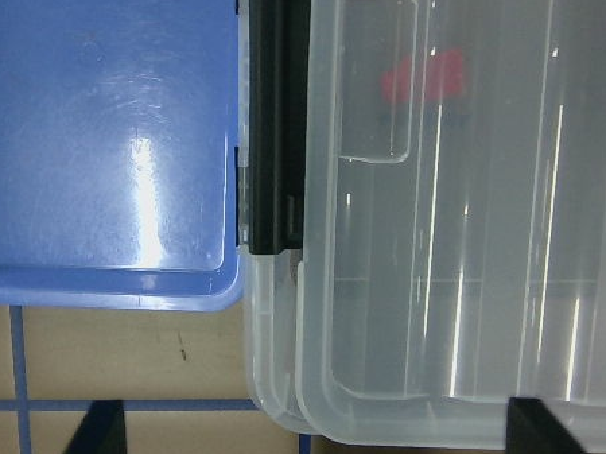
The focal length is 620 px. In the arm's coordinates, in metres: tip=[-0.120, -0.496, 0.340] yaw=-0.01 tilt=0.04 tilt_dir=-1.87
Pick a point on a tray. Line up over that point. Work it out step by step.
Tray: at (78, 84)
Going straight down, the gripper lands at: (298, 245)
Error right in the image ~ -0.165 m
Error up in the image ~ 0.087 m
Image right, in the arm's axes = (cos(yaw), sin(yaw)) = (cos(-0.01), sin(-0.01)) = (1.000, -0.010)
Image up, in the arm's axes = (-sin(yaw), cos(yaw)) = (0.010, 1.000)
Move = error right * image right + error up * image up = -0.165 * (1.000, -0.010) + 0.087 * (0.010, 1.000) = (-0.164, 0.089) m
Target = tip + move = (-0.120, -0.496) + (-0.164, 0.089) = (-0.284, -0.407) m
Distance to move = sqrt((-0.164)**2 + 0.089**2) = 0.187 m
Lined up to begin with (within 0.02 m)? 0.187 >= 0.02, so no
